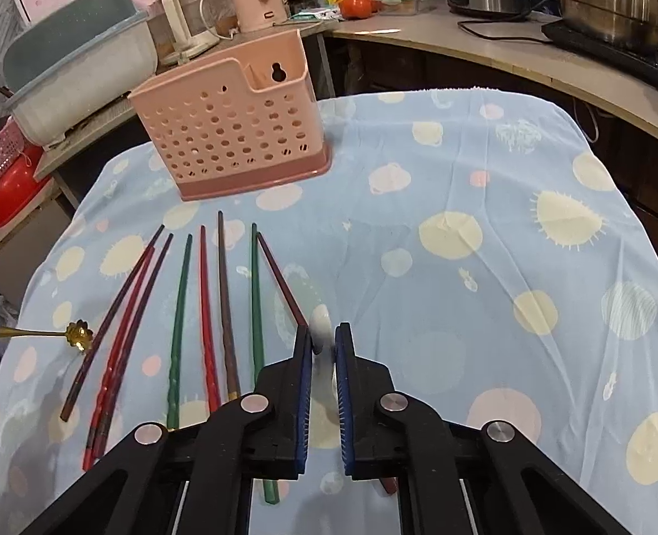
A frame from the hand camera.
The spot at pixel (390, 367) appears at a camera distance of 20.9 cm.
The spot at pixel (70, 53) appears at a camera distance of 47.6 cm.
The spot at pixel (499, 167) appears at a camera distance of 29.0 cm.
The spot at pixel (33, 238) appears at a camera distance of 60.9 cm.
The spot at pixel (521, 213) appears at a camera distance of 25.5 cm.
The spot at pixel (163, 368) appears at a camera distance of 24.1 cm.
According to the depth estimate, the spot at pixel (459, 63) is 58.5 cm from the camera.
